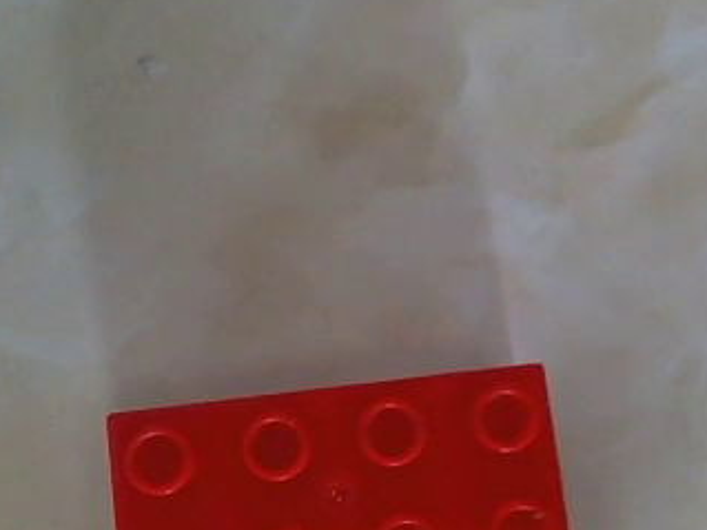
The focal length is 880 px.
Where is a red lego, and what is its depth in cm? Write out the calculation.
Position in the image: (351, 497)
Edge pixels: (117, 526), (559, 471)
Size in the image = √((559 − 117)² + (526 − 471)²) = 445 px
Physical size ≈ 6.2 cm
Distance = focal length × physical size ÷ size in the image = 880 × 6.2 ÷ 445 = 12.3 cm
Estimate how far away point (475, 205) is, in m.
0.15
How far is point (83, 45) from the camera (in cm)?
15.1
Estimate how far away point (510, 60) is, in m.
0.15
